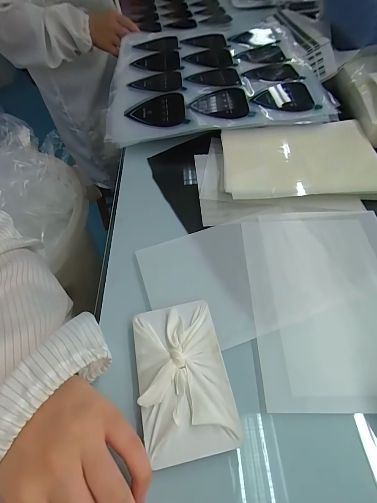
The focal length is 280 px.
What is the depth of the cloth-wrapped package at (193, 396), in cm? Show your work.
Edges: (161, 309), (198, 459)
True span ≈ 12.4 cm
Span in pixels = sqrt((198 - 161)^2 + (459 - 309)^2) = 154 px
Depth = focal length * true span / span in pixels = 280 * 12.4 / 154 = 22.5 cm
